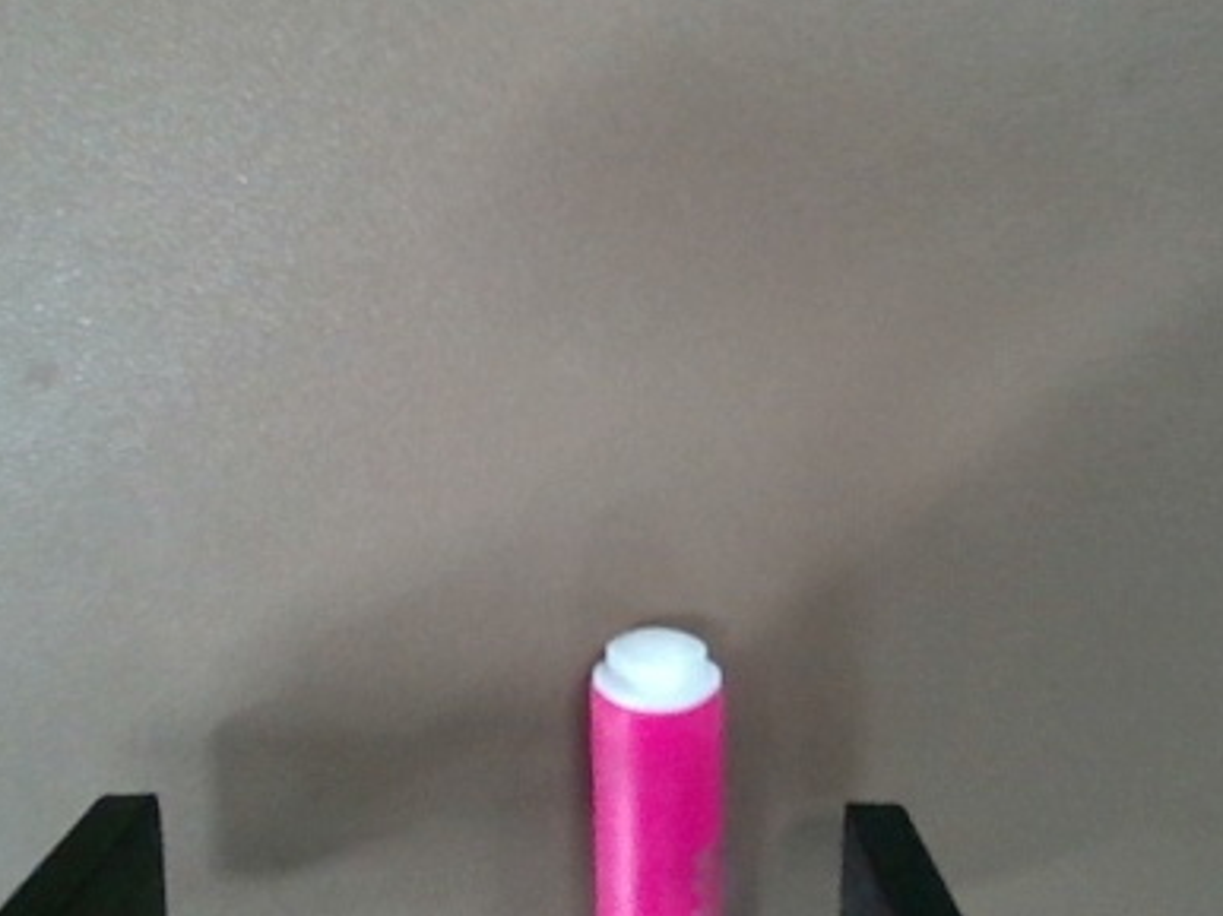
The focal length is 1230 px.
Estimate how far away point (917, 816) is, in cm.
15.7
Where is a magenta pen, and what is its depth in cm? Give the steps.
Position in the image: (654, 895)
Endpoints: (594, 887), (723, 887)
Apparent size = 723 − 594 = 129 px
Actual size ≈ 1.6 cm
Depth = focal length × actual size / apparent size = 1230 × 1.6 / 129 = 15.3 cm
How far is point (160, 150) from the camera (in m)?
0.146
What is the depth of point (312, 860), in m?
0.161
